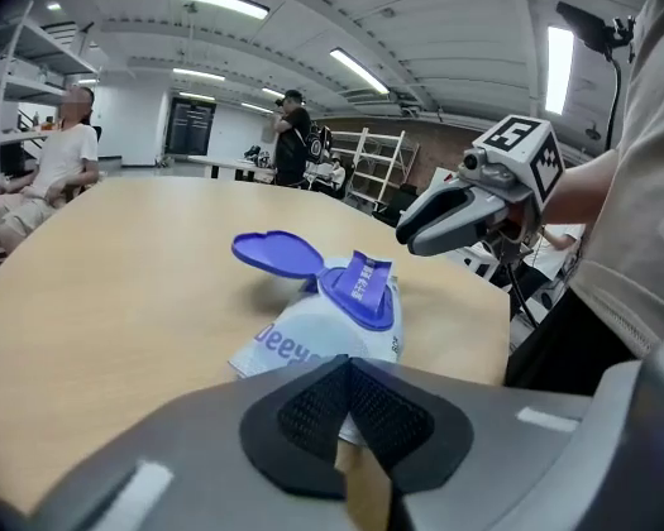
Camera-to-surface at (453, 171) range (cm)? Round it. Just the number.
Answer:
293
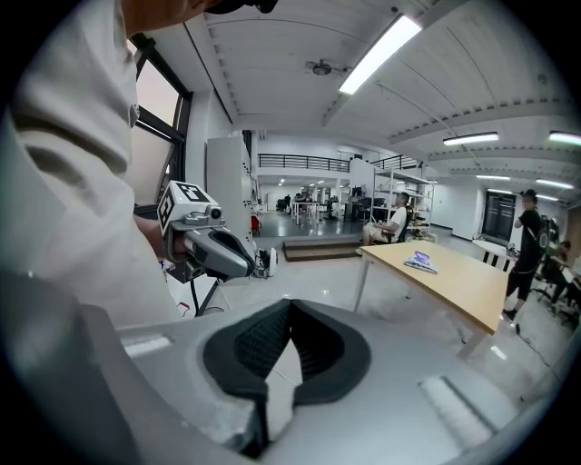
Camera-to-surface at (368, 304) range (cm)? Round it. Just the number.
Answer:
140
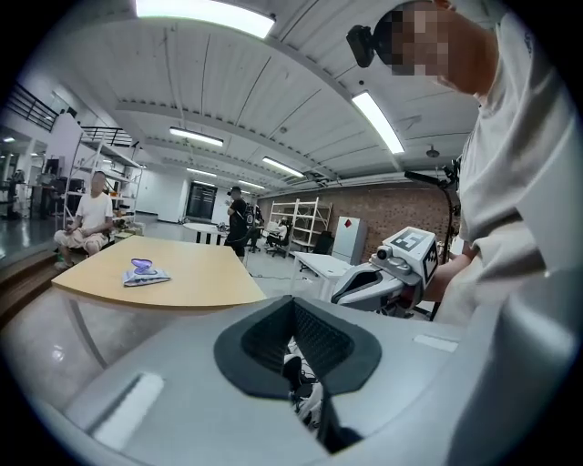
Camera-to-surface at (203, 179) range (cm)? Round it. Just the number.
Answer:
494
